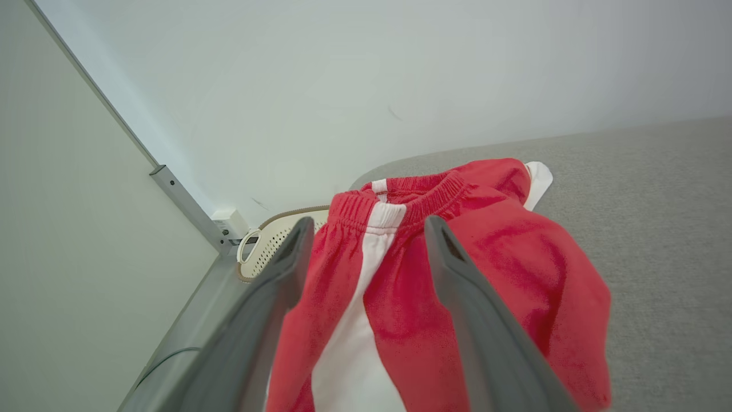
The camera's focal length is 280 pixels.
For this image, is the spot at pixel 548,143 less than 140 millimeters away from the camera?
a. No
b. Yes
a. No
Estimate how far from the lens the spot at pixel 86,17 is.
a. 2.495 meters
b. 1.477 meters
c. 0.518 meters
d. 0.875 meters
c. 0.518 meters
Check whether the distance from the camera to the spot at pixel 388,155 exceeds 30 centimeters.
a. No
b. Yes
b. Yes
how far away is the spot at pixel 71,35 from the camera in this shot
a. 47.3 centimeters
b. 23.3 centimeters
a. 47.3 centimeters
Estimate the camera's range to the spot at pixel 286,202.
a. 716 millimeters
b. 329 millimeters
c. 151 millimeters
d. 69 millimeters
a. 716 millimeters
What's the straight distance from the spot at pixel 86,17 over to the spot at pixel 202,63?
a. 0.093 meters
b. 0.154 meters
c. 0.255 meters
c. 0.255 meters
